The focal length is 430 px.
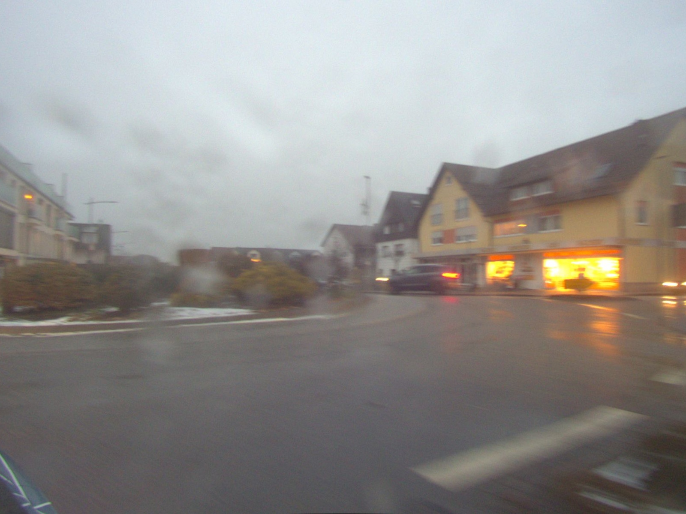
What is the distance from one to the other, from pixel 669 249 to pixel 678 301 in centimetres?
614

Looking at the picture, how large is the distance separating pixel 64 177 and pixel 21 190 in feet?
53.6

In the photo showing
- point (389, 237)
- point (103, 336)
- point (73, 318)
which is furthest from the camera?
point (389, 237)

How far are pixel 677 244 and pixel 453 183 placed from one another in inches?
750

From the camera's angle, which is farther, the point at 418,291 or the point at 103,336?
the point at 418,291

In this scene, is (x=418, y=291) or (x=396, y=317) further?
(x=418, y=291)

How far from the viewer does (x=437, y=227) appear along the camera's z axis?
4450cm

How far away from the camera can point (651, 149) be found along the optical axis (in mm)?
27029

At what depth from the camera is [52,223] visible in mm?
47862

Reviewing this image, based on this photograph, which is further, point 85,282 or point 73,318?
point 85,282

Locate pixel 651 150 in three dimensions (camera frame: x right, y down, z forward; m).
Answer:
(19.61, -6.55, 26.93)

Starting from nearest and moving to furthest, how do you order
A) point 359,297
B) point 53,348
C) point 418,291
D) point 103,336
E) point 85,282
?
point 53,348, point 103,336, point 85,282, point 359,297, point 418,291

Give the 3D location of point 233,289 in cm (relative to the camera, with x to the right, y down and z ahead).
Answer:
(-305, 88, 1201)

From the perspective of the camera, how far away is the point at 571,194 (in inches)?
1157

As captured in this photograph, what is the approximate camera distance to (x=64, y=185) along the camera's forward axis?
51.5m

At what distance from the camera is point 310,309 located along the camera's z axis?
1201 cm

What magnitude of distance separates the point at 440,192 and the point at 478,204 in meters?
6.62

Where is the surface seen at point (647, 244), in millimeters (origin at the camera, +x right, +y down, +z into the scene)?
(19155, -742, 26709)

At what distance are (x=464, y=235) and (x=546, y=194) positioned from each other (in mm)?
9548

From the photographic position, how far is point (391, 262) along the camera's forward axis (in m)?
56.1

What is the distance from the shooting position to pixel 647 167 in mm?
27058

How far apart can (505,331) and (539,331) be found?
2.30ft

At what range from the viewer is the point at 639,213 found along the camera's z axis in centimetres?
2729
